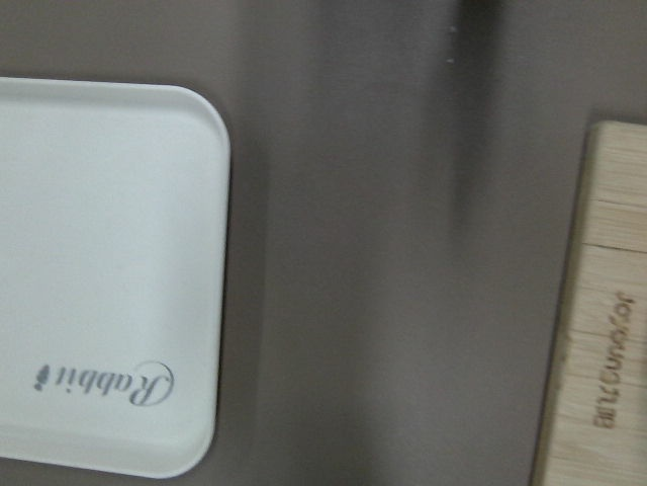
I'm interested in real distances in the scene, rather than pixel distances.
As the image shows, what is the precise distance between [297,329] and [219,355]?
0.049m

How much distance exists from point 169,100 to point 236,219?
0.079 meters

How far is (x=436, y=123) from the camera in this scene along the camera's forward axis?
25.8cm

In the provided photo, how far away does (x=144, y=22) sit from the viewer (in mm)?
271

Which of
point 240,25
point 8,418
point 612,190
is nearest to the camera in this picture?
point 612,190

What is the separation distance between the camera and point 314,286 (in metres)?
0.269

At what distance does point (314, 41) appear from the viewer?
26.2cm

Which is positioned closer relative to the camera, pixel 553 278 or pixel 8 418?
pixel 553 278

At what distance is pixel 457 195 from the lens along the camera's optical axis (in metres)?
0.259

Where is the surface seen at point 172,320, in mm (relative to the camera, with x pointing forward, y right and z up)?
(278, -91, -47)

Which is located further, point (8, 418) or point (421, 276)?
point (8, 418)

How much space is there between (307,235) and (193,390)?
0.115m

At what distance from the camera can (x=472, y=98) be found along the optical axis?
0.256 meters

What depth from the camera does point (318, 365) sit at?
27.1 centimetres

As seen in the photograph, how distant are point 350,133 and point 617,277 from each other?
0.158 metres

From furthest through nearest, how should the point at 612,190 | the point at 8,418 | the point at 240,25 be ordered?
the point at 8,418 → the point at 240,25 → the point at 612,190

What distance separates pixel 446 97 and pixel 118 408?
0.869ft

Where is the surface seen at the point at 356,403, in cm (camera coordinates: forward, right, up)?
(27.0, 1.8, -9.3)

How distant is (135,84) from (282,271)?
5.48 inches

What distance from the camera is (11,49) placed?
280mm

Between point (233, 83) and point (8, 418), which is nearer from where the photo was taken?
point (233, 83)

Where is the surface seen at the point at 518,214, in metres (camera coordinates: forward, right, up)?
(0.256, 0.106, 0.015)

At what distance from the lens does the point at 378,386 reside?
26.8cm
